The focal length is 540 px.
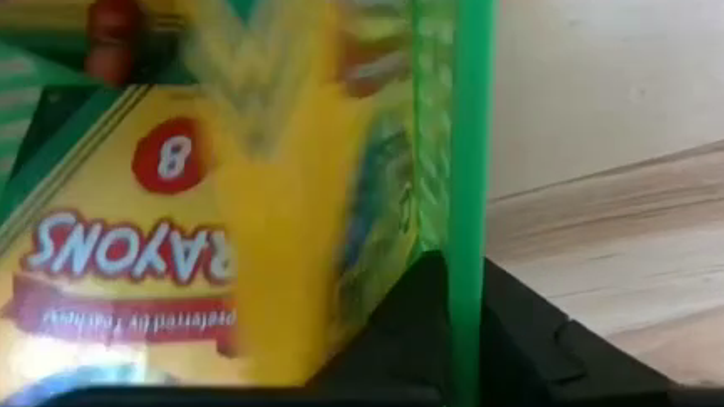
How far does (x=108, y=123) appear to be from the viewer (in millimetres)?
115

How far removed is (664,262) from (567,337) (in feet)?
0.287

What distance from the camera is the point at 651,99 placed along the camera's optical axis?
124 mm

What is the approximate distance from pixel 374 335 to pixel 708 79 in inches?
4.16

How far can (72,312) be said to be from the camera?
0.102m

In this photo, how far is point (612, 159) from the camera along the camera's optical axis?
0.131m

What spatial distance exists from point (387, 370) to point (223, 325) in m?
0.039

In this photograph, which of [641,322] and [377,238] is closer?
[377,238]

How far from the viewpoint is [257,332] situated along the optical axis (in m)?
0.089

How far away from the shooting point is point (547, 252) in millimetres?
142

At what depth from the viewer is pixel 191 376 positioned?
0.094m

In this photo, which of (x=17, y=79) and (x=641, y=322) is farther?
(x=641, y=322)

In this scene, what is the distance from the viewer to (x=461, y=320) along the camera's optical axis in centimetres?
8.1

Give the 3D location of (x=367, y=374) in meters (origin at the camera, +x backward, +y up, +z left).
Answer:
(-0.062, -0.019, -0.001)

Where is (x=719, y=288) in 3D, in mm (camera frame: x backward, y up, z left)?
(-139, -23, -96)

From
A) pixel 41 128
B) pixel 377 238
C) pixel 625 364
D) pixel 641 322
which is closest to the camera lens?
pixel 625 364

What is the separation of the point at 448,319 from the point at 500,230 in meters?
0.070

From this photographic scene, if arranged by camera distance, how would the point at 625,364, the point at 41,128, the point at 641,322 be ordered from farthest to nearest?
1. the point at 641,322
2. the point at 41,128
3. the point at 625,364

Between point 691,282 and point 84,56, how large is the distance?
0.159 meters

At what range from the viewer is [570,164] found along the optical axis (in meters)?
0.133

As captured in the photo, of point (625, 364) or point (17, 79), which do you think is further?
point (17, 79)

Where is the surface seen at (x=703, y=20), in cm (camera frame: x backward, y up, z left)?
(-11.7, 4.2, -7.9)

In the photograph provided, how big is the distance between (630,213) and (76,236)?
12.6 centimetres
